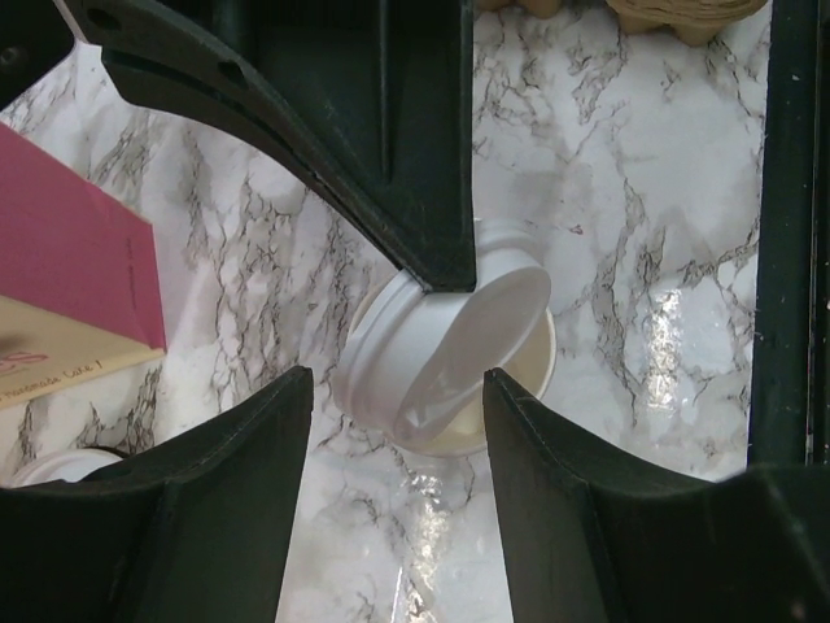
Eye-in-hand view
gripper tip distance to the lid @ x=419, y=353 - 1 centimetre.
